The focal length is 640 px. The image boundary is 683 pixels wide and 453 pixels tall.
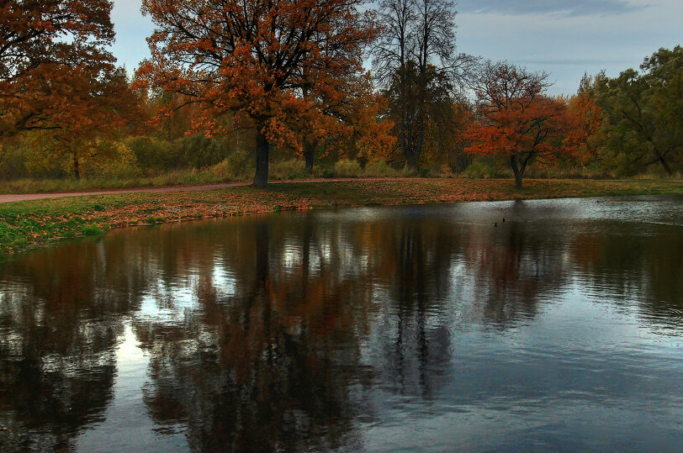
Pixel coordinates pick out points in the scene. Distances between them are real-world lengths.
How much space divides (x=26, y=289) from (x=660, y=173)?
5891 centimetres

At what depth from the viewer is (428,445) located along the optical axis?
553 cm

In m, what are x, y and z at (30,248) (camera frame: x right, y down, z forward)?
(-8.41, 0.60, 16.64)

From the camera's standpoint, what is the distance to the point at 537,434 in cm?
581

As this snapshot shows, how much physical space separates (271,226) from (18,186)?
676 inches

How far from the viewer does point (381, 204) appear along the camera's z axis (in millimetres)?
33836

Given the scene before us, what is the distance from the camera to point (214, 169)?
4388cm

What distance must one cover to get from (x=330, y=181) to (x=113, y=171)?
23.1 metres

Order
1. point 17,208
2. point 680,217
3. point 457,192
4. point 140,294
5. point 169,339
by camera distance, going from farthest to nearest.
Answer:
1. point 457,192
2. point 680,217
3. point 17,208
4. point 140,294
5. point 169,339

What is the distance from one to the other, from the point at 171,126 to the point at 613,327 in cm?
6603

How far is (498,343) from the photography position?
8584 millimetres

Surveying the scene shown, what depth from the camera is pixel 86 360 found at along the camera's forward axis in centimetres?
757

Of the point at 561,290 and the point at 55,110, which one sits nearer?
the point at 561,290

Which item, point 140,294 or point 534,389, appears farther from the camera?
point 140,294

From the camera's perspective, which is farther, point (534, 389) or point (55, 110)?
point (55, 110)

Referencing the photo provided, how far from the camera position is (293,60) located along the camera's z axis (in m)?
33.2

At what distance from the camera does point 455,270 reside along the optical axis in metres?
14.2

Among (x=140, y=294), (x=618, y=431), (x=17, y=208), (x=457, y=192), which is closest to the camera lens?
(x=618, y=431)

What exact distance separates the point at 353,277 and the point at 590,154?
57.8 m

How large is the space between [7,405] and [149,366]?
166cm

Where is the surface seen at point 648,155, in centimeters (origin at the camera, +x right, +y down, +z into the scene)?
(2782, -659, 6044)

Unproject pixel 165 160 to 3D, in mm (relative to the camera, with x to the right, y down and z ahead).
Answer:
(-17405, -6474, 61431)

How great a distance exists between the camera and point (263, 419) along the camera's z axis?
19.5ft
